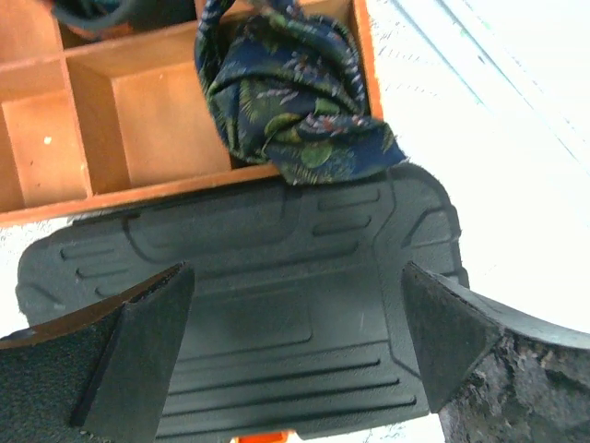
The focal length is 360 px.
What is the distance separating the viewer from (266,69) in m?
0.164

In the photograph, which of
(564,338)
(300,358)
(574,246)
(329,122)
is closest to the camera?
(564,338)

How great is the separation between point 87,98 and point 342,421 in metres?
0.237

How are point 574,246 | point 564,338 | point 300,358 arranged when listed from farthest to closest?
point 574,246 > point 300,358 > point 564,338

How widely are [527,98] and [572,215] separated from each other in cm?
8.3

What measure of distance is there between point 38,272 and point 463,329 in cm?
21.2

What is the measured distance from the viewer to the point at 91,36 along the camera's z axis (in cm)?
20.2

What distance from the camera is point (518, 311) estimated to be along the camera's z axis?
0.092m

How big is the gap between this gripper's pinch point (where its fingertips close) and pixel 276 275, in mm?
38

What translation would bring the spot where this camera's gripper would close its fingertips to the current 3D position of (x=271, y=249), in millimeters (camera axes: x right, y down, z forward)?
(-13, -6, 35)

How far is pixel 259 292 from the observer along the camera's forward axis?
187 mm

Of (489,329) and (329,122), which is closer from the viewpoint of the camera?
(489,329)

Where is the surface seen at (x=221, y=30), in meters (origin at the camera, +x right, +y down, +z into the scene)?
(-0.040, -0.103, 0.189)

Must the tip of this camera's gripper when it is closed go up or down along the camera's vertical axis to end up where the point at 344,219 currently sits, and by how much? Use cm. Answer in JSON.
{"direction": "up", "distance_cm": 2.2}

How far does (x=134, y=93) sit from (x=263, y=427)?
0.743 feet

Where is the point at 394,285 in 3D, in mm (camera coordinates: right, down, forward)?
(48, 30, 182)

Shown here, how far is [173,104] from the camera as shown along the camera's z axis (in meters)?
0.243

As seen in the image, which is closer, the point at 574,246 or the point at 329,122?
the point at 329,122

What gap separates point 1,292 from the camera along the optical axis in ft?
0.891

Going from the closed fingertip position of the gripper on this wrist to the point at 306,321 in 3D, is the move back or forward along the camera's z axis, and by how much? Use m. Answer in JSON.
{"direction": "forward", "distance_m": 0.037}

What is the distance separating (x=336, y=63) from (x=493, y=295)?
18.5 cm

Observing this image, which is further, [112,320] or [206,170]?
[206,170]

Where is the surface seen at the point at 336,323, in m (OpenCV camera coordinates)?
(0.020, 0.050, 0.186)

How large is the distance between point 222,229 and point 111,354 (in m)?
0.105

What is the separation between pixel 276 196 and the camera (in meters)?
0.184

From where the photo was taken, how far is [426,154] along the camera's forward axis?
0.789 ft

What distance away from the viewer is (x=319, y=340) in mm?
187
